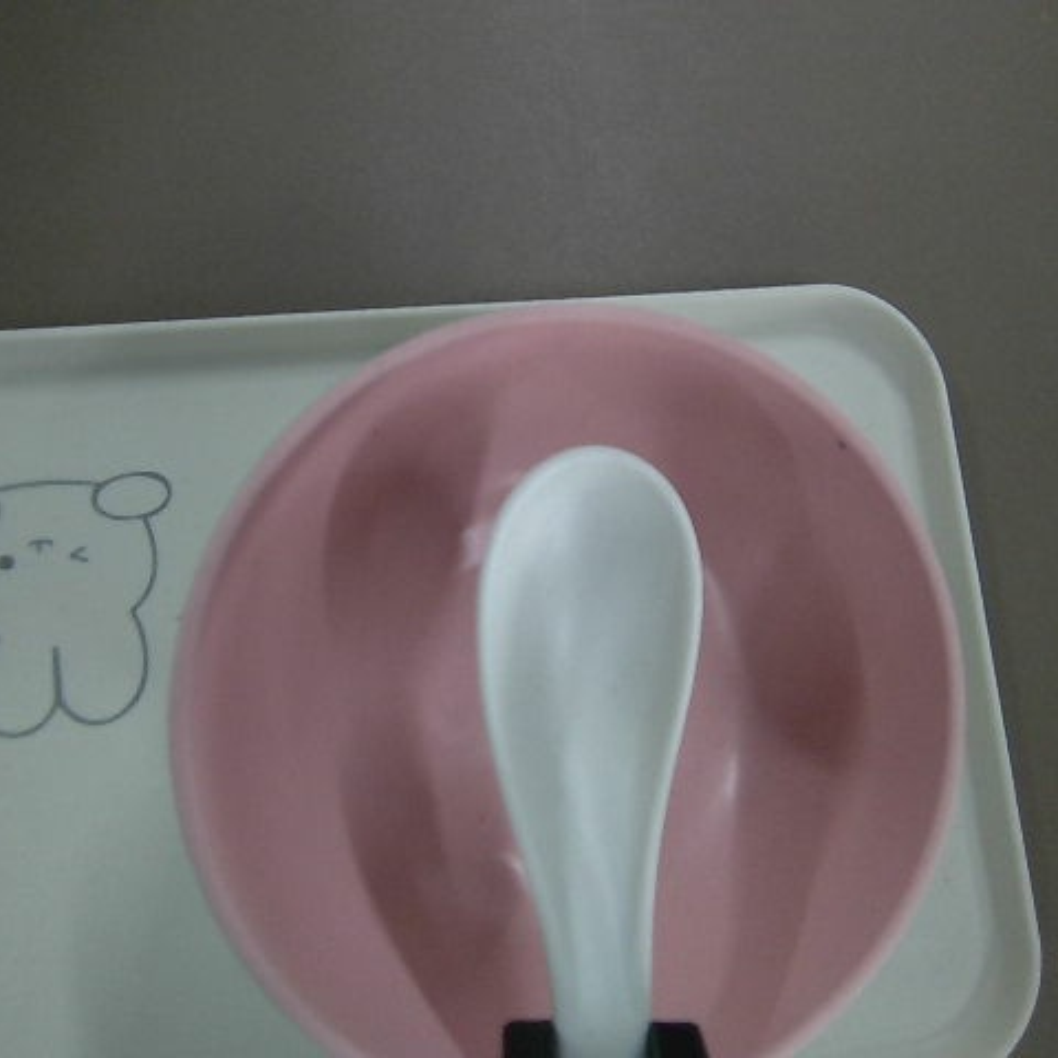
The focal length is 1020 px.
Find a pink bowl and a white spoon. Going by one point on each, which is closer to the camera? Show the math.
Pink bowl: pixel (351, 847), depth ~ 20.0 cm
White spoon: pixel (591, 574), depth ~ 16.2 cm
Compare the depths: 16.2 < 20.0
Closer to the camera: white spoon
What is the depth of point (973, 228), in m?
0.317
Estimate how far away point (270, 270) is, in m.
0.276
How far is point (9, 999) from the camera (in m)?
0.238
